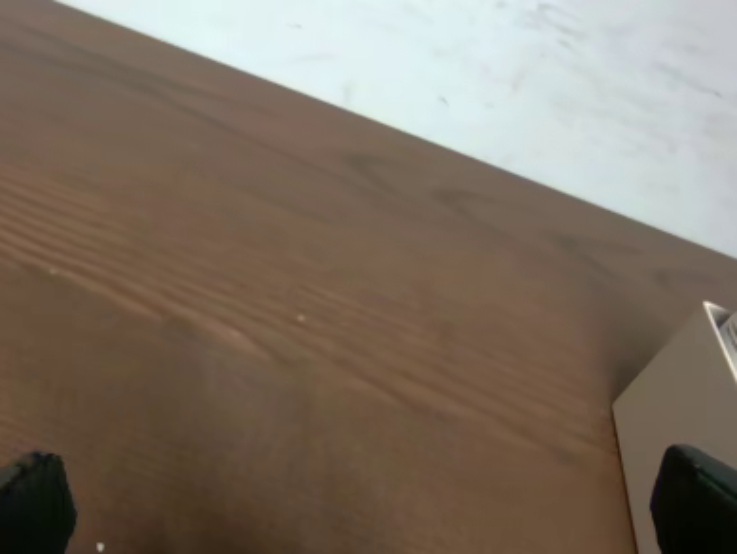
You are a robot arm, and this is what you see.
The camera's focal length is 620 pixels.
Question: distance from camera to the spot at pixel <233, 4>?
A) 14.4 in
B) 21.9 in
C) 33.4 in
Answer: B

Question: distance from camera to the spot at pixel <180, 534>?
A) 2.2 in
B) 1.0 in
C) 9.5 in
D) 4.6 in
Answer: C

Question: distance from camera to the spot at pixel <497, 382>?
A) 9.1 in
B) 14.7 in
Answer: B

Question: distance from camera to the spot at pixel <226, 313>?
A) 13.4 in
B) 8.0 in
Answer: A

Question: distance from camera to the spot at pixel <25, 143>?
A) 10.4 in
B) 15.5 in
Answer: B

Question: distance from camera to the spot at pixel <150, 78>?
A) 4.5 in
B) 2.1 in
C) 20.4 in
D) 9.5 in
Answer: C

